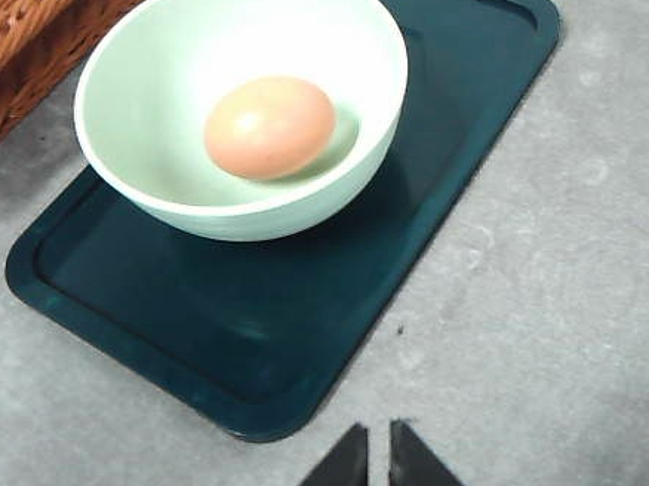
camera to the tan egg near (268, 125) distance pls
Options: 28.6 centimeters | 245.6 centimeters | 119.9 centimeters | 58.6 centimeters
28.6 centimeters
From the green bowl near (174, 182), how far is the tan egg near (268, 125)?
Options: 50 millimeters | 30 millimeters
50 millimeters
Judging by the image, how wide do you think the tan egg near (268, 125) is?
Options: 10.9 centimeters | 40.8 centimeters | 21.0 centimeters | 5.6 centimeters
5.6 centimeters
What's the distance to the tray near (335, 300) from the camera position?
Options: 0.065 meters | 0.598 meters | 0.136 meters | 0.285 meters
0.285 meters
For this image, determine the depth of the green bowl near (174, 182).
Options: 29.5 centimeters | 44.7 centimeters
29.5 centimeters
